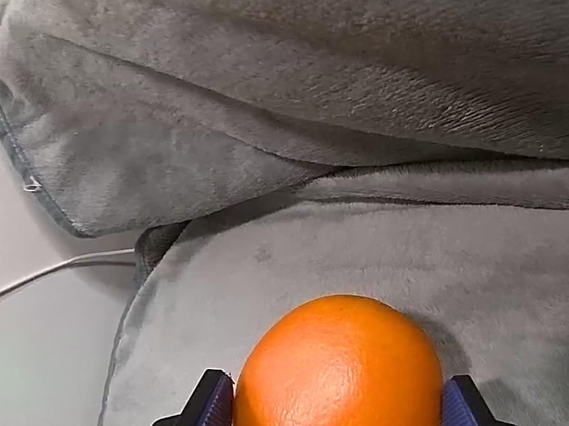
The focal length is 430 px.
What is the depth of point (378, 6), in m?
0.09
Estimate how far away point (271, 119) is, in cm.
16.8
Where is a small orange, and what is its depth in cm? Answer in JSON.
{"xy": [335, 419], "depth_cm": 10.2}
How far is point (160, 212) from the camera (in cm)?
24.7
